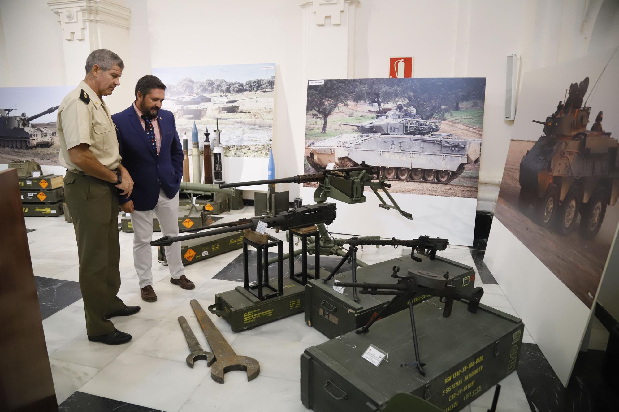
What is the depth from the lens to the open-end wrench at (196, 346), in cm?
269.9
